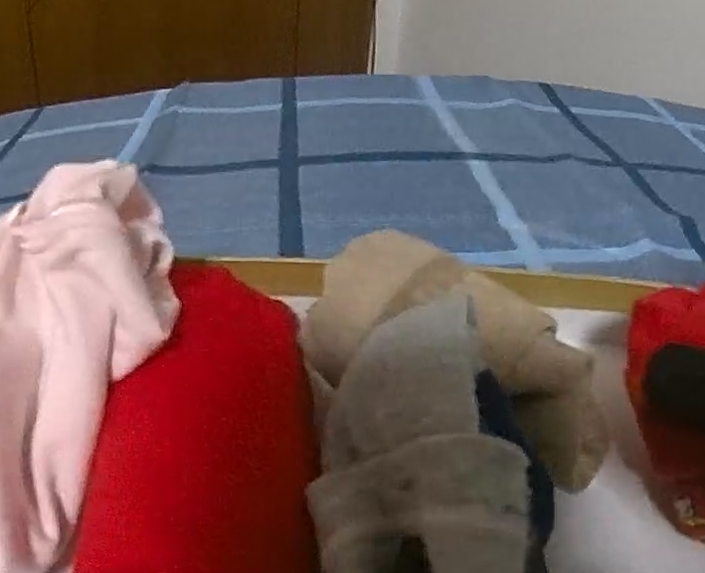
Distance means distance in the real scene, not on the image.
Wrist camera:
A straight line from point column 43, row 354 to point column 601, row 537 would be 6 inches long.
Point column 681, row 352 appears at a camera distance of 5 inches.
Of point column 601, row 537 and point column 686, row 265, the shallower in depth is point column 601, row 537.
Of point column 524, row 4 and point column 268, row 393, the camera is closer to point column 268, row 393.
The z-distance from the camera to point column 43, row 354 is 6 inches.
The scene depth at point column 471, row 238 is 11 inches.
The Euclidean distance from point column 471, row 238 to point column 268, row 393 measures 6 inches.
